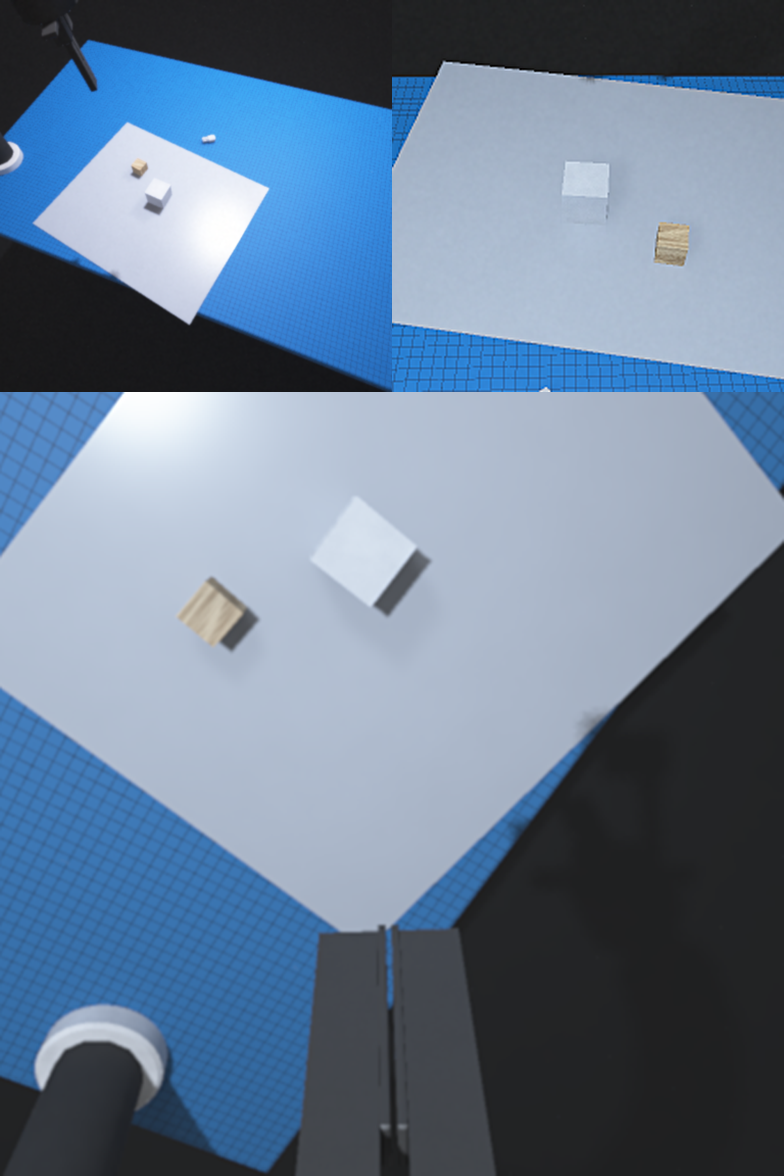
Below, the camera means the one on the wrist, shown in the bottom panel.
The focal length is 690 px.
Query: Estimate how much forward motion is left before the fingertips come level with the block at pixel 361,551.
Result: 11.3 in
